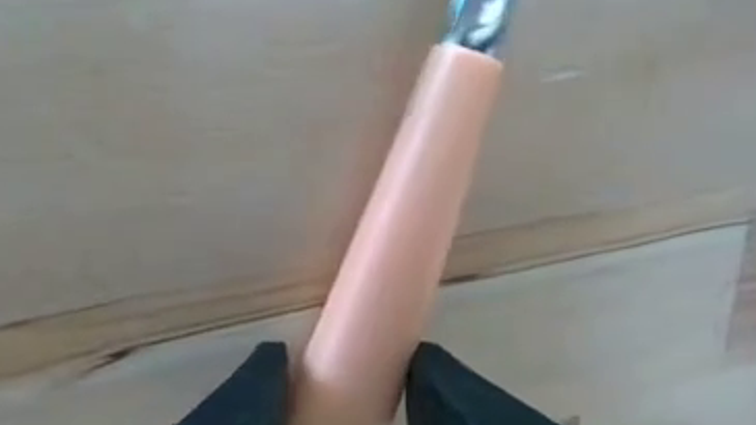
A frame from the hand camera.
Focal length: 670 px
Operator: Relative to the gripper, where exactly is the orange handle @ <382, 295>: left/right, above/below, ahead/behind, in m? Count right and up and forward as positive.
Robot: [+0.004, +0.017, -0.007]
